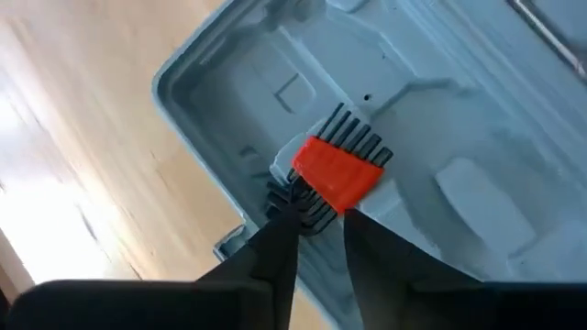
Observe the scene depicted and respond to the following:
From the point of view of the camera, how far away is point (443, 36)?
126 mm

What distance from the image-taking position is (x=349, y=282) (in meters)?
0.15

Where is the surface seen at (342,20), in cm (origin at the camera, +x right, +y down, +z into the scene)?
(2.2, -6.9, 13.8)

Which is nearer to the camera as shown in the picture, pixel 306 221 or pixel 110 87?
pixel 306 221

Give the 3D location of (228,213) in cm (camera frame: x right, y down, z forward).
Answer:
(-3.7, 2.5, 16.4)

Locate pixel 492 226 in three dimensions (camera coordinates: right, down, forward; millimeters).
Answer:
(91, 27, 135)

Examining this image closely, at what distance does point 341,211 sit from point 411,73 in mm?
71

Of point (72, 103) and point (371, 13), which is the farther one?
point (72, 103)

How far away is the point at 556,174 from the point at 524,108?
0.03 meters

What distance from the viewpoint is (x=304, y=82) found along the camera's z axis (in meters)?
0.15

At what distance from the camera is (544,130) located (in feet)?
0.40

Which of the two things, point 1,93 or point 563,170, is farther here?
point 1,93

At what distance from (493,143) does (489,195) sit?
0.02 m

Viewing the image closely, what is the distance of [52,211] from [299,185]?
0.540ft

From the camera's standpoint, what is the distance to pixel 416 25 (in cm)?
12.8

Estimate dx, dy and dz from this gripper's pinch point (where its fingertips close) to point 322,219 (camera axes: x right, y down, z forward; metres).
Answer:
(0.002, 0.005, 0.031)

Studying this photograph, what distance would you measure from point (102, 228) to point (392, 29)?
196 millimetres

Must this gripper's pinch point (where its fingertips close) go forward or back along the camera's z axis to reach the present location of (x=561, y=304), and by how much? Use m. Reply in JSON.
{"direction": "back", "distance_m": 0.074}

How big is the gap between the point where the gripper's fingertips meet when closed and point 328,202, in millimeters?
22

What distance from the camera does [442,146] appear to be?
5.44 inches

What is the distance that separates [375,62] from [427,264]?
104mm

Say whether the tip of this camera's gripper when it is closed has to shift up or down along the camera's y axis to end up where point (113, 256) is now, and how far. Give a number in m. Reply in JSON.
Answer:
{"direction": "down", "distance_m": 0.035}

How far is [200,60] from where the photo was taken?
0.15 meters

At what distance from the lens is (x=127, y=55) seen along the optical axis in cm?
16.8

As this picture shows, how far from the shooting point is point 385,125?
0.14 m
